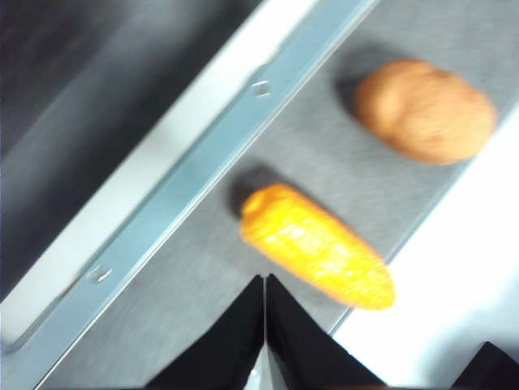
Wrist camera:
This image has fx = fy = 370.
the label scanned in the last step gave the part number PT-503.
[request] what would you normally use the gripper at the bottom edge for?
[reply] it's used for grabbing and holding things.
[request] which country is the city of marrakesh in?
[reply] marrakesh is in morocco.
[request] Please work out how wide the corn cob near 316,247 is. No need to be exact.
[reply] roughly 4 cm
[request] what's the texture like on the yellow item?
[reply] bumpy, like rows of kernels
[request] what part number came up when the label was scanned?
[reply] the part number was PT-503.
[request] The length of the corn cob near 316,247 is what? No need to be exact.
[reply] roughly 12 cm
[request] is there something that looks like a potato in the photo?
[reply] yes, there is
